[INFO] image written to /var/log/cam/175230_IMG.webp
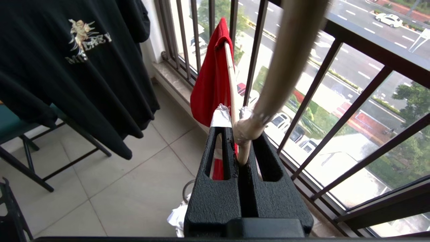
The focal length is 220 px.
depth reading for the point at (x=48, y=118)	58 centimetres
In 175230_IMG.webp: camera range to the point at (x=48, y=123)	60 centimetres
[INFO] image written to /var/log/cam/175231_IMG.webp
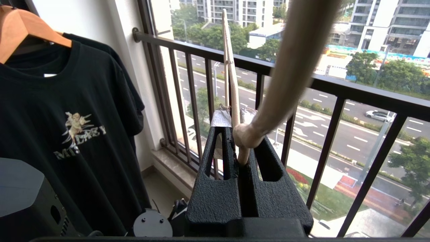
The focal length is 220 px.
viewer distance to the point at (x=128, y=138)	74 centimetres
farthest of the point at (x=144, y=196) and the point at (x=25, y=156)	The point at (x=144, y=196)
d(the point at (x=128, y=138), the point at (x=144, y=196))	25 centimetres
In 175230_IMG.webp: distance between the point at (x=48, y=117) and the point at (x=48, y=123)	3 centimetres
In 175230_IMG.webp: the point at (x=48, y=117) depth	58 centimetres
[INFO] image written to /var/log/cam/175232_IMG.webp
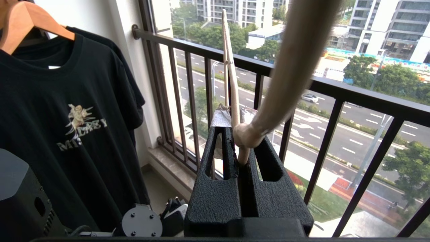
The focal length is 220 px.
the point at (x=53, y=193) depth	54 centimetres
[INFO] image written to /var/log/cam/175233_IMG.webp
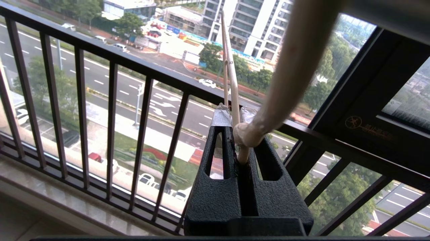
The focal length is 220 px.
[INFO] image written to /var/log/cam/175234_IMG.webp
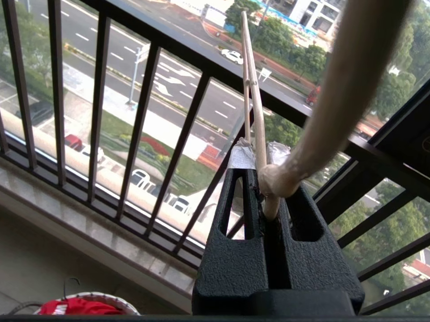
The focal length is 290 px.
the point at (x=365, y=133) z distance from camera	59 centimetres
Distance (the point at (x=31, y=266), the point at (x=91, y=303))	54 centimetres
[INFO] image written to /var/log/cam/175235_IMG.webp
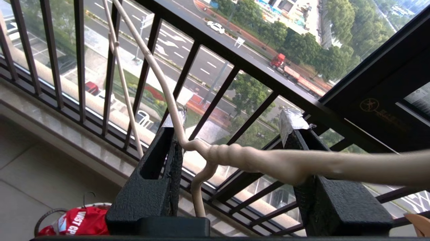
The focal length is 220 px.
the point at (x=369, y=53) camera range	51 centimetres
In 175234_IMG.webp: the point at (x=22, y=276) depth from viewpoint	124 centimetres
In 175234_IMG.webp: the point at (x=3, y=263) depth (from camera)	124 centimetres
